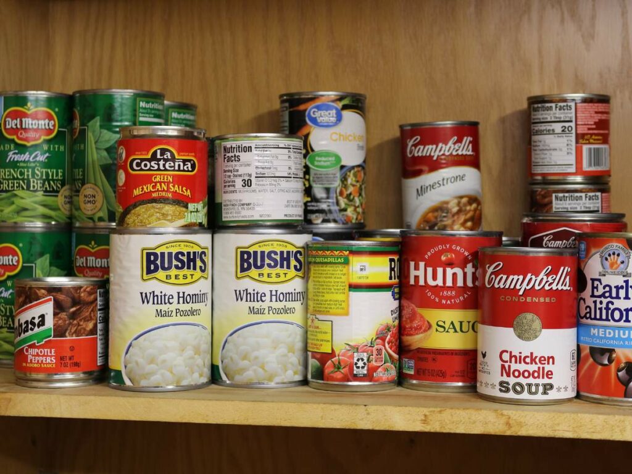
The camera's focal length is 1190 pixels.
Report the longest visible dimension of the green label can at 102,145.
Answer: 11.0cm end to end.
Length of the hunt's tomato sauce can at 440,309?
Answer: Around 11.4cm long.
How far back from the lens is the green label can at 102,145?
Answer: The camera is 92.7cm from the green label can at 102,145.
